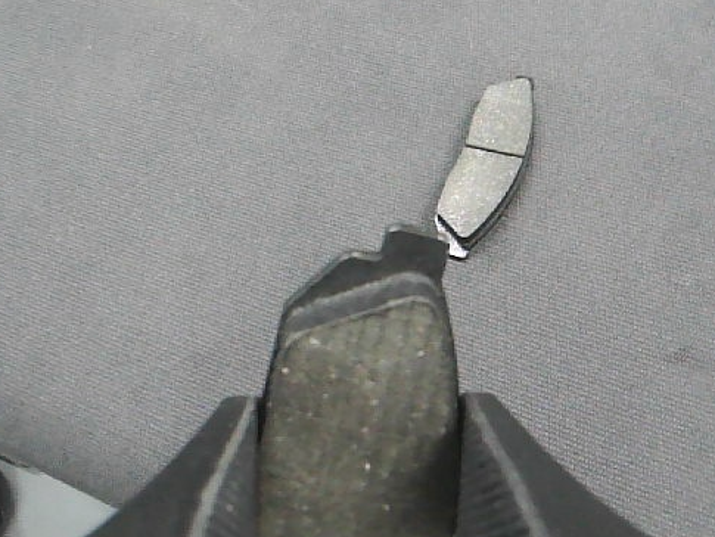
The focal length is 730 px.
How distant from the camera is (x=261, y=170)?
428mm

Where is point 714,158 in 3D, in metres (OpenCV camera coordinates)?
(0.189, -0.058, 0.387)

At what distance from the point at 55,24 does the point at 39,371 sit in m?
0.243

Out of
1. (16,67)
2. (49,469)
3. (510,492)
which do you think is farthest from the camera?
(16,67)

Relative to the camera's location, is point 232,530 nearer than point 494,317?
Yes

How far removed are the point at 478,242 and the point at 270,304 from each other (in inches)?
4.60

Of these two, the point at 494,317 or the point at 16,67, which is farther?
the point at 16,67

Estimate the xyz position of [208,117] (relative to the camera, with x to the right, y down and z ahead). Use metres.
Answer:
(-0.091, -0.093, 0.448)

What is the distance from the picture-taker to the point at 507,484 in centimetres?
9.1

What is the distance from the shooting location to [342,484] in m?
0.116

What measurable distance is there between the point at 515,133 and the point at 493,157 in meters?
0.019

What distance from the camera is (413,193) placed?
1.335 feet

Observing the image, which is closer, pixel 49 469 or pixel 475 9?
pixel 49 469

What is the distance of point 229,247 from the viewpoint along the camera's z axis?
0.412 m

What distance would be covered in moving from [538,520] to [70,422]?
1.193ft

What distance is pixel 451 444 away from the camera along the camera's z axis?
0.117 metres

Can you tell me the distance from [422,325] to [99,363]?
0.324m

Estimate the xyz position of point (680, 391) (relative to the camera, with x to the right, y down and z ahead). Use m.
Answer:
(0.153, 0.058, 0.347)

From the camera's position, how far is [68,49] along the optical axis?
1.601ft

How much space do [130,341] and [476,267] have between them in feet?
0.632

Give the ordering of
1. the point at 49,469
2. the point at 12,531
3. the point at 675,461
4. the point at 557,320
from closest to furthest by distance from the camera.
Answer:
the point at 675,461
the point at 557,320
the point at 49,469
the point at 12,531

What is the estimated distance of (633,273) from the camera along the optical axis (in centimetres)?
37.1

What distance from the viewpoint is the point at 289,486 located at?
11.5 cm
